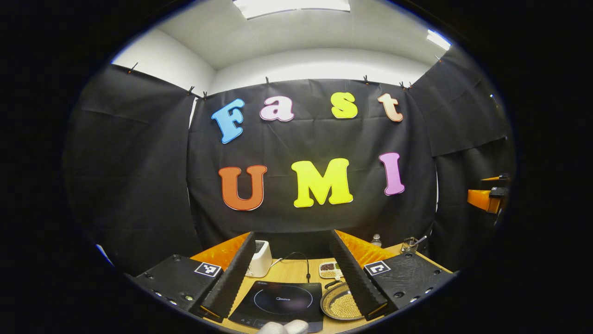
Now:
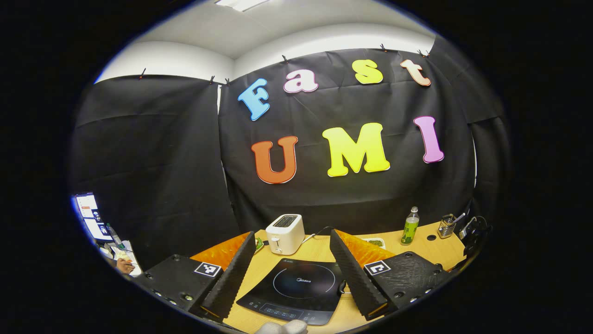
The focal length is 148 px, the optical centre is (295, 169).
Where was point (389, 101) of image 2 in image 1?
[359, 137]
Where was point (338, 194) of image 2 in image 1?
[302, 223]
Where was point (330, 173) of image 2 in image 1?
[296, 204]
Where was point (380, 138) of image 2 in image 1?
[345, 173]
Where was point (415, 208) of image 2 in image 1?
[377, 236]
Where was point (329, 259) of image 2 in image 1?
[300, 280]
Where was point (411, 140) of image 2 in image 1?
[374, 175]
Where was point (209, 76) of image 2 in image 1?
[189, 86]
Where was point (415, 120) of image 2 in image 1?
[380, 157]
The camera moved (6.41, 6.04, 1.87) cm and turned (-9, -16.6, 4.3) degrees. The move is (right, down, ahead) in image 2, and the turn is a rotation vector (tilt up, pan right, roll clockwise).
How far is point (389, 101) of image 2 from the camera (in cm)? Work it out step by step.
Match in image 1: (359, 137)
Lens distortion: too large to triangulate
Estimated depth: about 67.6 cm
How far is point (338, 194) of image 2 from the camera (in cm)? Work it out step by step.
Match in image 1: (302, 223)
Lens distortion: too large to triangulate
Estimated depth: about 79.2 cm
